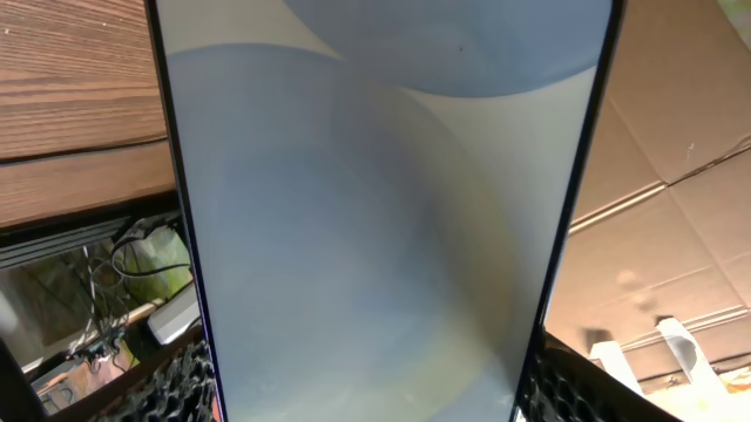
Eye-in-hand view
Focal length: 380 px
- how much sideways and how much vertical for the gripper to target the phone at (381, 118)
Answer in a sentence.
- Move 0.2 centimetres to the right and 5.8 centimetres up.
